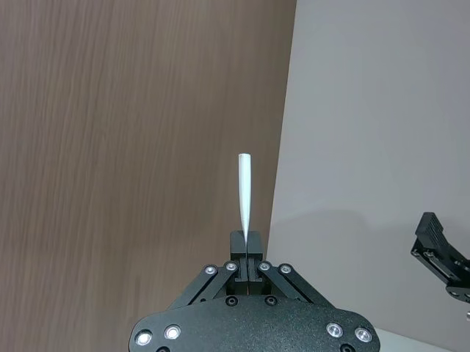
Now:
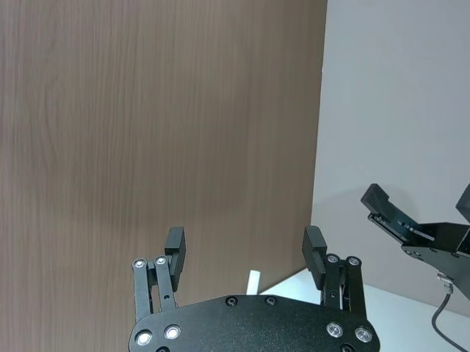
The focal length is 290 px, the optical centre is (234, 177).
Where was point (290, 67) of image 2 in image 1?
[260, 81]
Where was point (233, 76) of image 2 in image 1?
[210, 81]
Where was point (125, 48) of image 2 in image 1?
[93, 19]
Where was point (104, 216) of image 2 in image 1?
[45, 244]
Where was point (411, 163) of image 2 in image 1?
[370, 187]
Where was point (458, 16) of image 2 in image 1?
[412, 55]
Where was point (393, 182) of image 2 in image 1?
[352, 206]
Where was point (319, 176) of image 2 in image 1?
[279, 196]
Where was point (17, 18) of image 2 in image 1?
out of view
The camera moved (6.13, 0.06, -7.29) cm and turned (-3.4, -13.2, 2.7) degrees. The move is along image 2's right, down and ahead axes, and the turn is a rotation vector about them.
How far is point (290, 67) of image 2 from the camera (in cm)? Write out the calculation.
In image 1: (260, 81)
Lens distortion: small
With the camera's turn undone = (260, 81) rotated by (3.4, 13.2, -2.7) degrees = (326, 53)
Disparity in x = 326 - 290 = 36 px
Pixels from centre = 326 - 234 = 92 px
Depth = (focal length · move right - pixels from centre · move ahead) / disparity = (290 · 6.13 - 92 · (-7.29)) / 36 = (1777.7 - (-670.68)) / 36 = 2448.38 / 36 = 68.0 cm
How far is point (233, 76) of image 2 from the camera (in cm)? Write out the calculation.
In image 1: (210, 81)
Lens distortion: small
With the camera's turn undone = (210, 81) rotated by (3.4, 13.2, -2.7) degrees = (272, 60)
Disparity in x = 272 - 233 = 39 px
Pixels from centre = 272 - 234 = 38 px
Depth = (focal length · move right - pixels from centre · move ahead) / disparity = (290 · 6.13 - 38 · (-7.29)) / 39 = (1777.7 - (-277.02)) / 39 = 2054.72 / 39 = 52.7 cm
